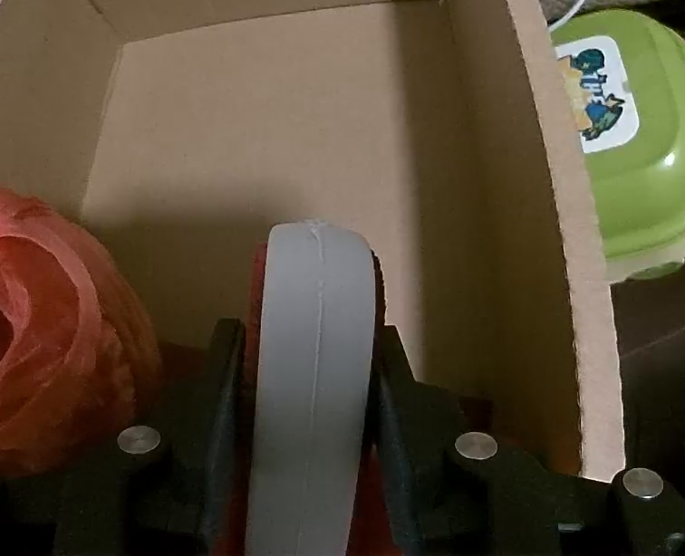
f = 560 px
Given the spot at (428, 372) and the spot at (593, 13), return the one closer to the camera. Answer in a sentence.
Looking at the spot at (428, 372) and the spot at (593, 13), the camera sits closer to the spot at (428, 372).

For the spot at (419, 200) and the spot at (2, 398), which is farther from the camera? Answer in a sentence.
For the spot at (419, 200) versus the spot at (2, 398), the deeper object is the spot at (419, 200).

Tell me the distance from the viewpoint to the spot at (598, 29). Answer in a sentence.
The image puts the spot at (598, 29) at a depth of 37.2 cm.

